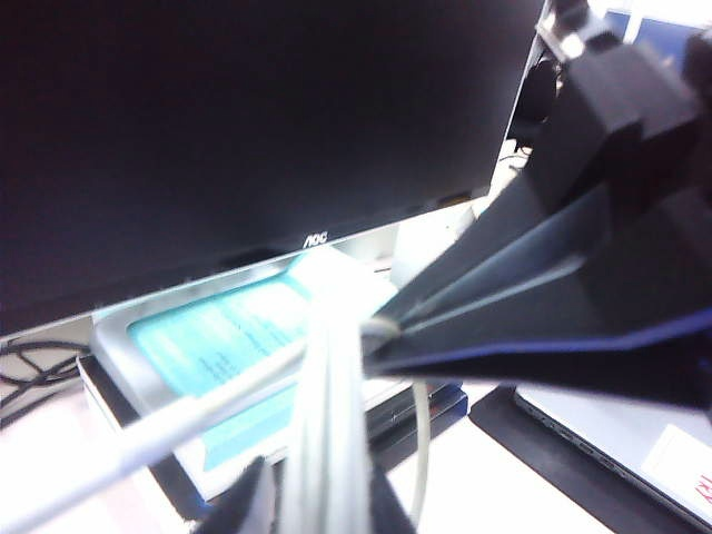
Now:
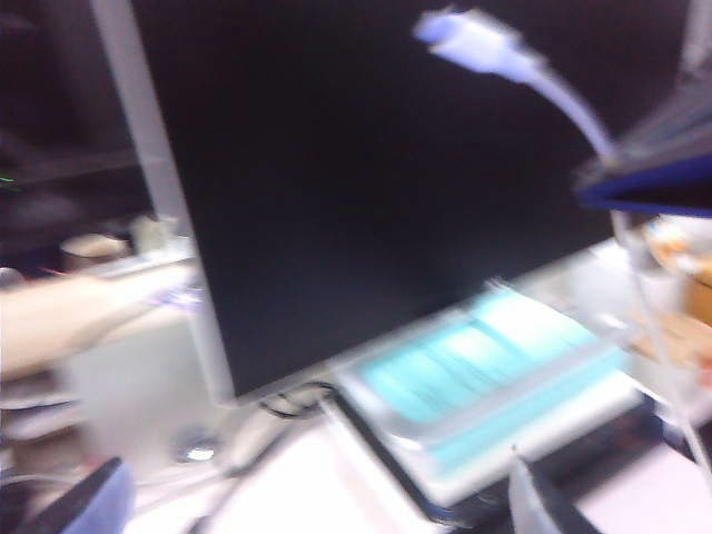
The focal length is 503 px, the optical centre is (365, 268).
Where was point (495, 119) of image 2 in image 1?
[329, 20]
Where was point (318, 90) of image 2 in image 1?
out of view
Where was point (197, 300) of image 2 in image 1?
out of view
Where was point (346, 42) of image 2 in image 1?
out of view
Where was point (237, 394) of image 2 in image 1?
out of view
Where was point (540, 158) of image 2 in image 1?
[377, 89]
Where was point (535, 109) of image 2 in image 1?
[379, 24]
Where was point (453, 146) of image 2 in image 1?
[271, 40]
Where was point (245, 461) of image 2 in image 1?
out of view
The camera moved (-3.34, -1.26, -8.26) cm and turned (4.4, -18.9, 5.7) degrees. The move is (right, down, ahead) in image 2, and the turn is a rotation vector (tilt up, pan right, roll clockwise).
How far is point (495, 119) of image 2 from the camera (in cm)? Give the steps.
In image 1: (329, 20)
Lens distortion: small
Corrected for the turn = (329, 20) rotated by (-4.4, 18.9, -5.7) degrees = (473, 58)
Shift in y = 58 - 119 = -61 px
Pixels from centre = 58 - 268 = -210 px
Depth = (focal length · move down - pixels from centre · move ahead) / shift = (503 · (-1.26) - (-210) · (-8.26)) / (-61) = (-633.78 - 1734.6) / (-61) = -2368.38 / (-61) = 38.8 cm
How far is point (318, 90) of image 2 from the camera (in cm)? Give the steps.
In image 1: out of view, so can't triangulate
Depth by eye ≈ 30.8 cm
